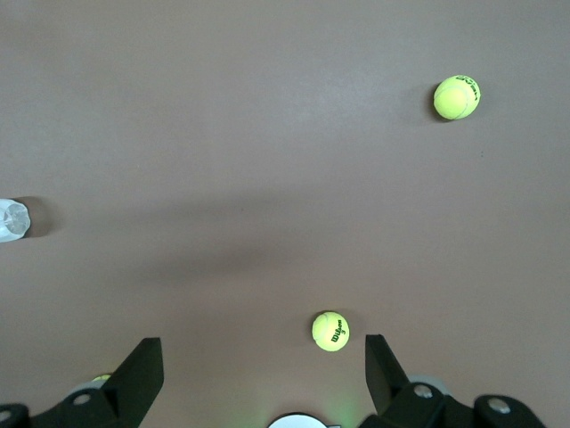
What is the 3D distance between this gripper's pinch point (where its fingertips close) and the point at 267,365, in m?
0.58

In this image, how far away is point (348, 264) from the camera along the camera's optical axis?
64.1 cm

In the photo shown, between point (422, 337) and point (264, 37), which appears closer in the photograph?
point (264, 37)

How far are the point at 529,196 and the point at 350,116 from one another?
35.3 centimetres

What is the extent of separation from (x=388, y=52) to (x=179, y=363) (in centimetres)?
69.3

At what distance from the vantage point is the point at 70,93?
0.58 meters

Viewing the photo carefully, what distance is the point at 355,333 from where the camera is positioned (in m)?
0.67

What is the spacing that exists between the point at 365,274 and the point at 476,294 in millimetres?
220

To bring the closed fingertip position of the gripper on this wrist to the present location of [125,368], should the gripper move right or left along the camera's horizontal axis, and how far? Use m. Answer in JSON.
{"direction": "left", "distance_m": 0.047}

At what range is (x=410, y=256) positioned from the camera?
637 millimetres

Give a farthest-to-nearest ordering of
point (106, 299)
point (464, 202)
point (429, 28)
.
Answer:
point (106, 299), point (464, 202), point (429, 28)

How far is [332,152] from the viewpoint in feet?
1.95

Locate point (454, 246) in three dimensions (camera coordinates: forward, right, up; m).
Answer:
(0.632, 0.309, -0.057)

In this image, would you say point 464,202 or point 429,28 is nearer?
point 429,28

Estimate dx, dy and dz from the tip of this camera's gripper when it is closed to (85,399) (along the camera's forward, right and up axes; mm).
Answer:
(-61, -50, 5)

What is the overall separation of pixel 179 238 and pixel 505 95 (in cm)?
61.7

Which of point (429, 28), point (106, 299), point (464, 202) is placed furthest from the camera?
point (106, 299)

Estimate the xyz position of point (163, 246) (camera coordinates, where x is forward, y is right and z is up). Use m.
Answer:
(0.635, -0.228, -0.057)

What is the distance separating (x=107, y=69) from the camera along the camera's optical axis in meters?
0.57

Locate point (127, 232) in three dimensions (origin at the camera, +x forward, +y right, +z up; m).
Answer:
(0.630, -0.292, -0.031)

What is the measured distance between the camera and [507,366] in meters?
0.69

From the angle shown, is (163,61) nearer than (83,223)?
Yes

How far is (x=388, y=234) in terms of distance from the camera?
628 millimetres

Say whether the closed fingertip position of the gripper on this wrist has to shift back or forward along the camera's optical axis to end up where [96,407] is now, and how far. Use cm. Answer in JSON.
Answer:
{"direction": "back", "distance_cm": 6.4}

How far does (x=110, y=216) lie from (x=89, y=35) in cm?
30.3

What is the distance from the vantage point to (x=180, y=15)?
550mm

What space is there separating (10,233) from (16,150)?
0.15m
